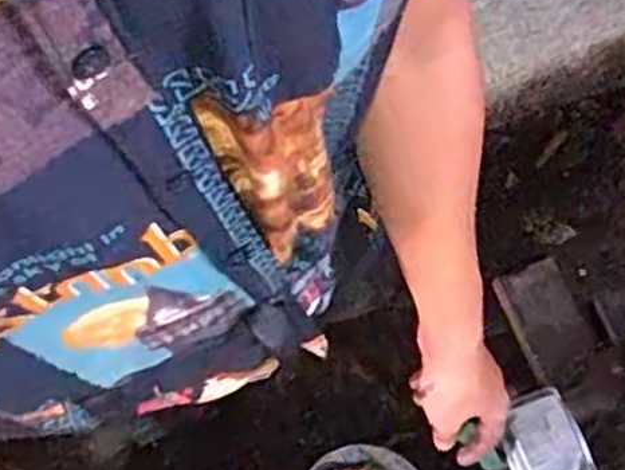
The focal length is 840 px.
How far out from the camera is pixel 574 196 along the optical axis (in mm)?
1570

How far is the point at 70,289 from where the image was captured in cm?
36.2

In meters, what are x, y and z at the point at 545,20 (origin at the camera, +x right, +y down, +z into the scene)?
(0.355, -0.327, 1.241)

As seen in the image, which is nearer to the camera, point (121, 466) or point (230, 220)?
point (230, 220)

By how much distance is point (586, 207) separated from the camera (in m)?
1.574

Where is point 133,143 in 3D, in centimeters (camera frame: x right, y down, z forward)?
(-6.4, -3.3, 29.9)

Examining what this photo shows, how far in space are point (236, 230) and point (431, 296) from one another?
0.214 meters

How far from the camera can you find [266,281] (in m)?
0.450

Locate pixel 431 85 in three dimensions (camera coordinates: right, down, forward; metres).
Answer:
(0.066, -0.083, 0.455)

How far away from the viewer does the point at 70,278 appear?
0.351m

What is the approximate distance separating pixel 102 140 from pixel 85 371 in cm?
19.9

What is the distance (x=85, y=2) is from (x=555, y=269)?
4.357 feet

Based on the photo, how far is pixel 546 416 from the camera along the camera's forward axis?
0.779 meters

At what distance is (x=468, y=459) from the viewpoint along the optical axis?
0.689 m

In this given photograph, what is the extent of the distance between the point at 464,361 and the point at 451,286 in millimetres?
67

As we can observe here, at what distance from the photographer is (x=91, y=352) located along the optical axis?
0.432 meters

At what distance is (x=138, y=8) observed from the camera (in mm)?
246

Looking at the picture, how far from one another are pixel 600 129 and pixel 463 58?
49.94 inches

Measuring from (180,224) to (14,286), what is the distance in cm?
7.0

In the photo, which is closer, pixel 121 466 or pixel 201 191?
pixel 201 191
